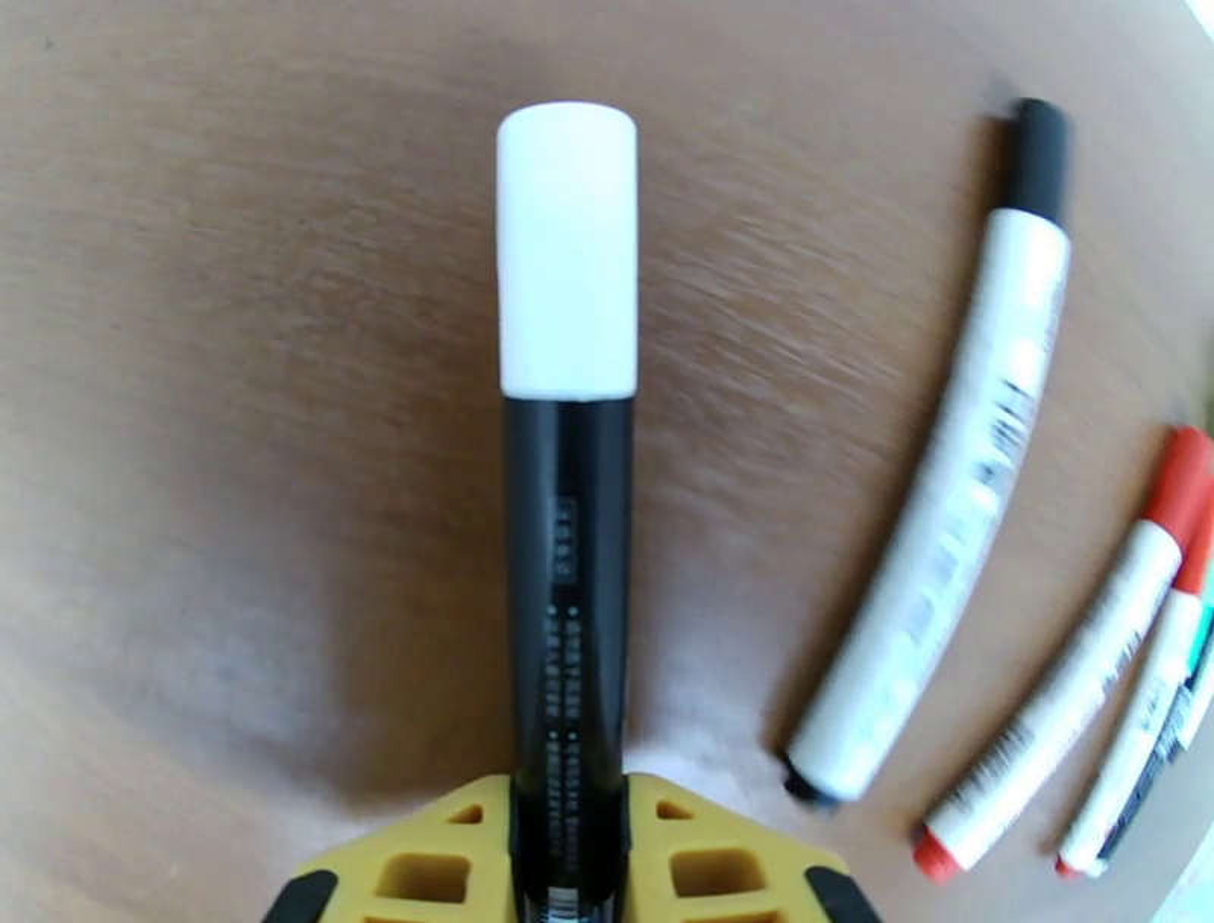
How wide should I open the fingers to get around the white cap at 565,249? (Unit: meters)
0.015 m
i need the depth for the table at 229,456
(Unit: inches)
3.2 in
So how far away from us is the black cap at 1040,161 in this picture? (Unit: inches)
3.3 in
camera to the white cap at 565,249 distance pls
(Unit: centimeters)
6.0 cm
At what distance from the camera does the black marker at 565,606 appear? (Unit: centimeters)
6.8 cm
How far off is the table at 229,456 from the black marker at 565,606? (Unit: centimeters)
5.2 cm
